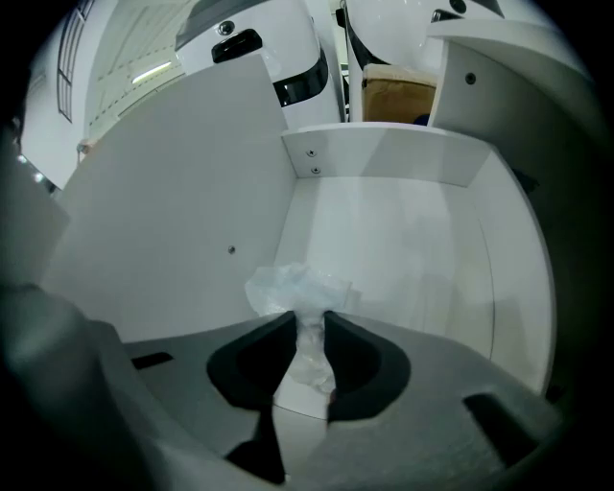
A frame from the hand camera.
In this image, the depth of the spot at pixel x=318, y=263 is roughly 166 mm.
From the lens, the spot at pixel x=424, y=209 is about 157 mm away.
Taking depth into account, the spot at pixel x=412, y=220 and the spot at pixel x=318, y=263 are 129 mm apart.
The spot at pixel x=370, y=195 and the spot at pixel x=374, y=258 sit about 87 mm from each other.
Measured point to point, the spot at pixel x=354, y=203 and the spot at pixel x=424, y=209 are 96 mm apart.
